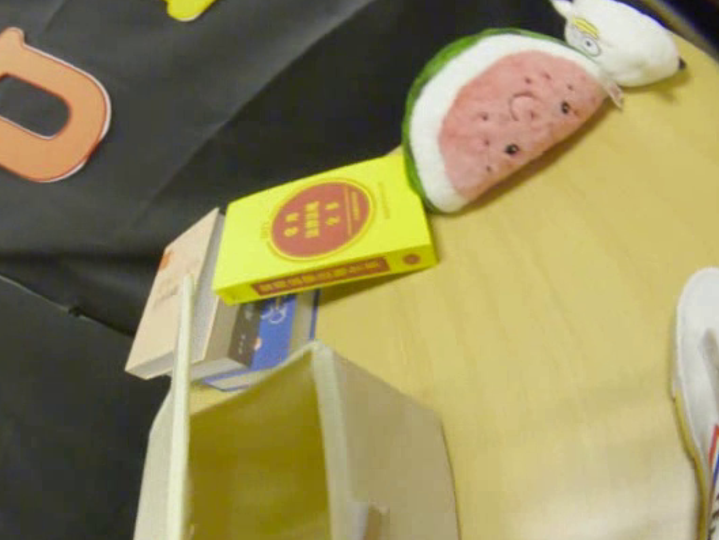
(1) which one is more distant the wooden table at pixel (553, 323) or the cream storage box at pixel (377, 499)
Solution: wooden table
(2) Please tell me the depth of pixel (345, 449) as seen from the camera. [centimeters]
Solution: 20.7
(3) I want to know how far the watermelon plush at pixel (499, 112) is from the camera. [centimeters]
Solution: 40.4
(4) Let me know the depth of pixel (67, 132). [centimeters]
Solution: 61.5
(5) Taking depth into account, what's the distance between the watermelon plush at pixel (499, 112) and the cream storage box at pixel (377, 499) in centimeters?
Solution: 40.4
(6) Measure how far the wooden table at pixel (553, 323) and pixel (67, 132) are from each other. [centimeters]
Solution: 77.9
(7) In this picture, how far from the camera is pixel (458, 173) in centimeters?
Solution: 44.4
